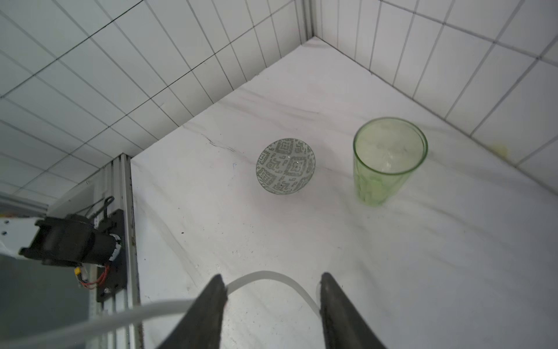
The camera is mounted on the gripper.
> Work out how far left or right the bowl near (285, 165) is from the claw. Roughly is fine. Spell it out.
three centimetres right
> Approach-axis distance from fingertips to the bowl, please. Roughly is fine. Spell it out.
thirty-three centimetres
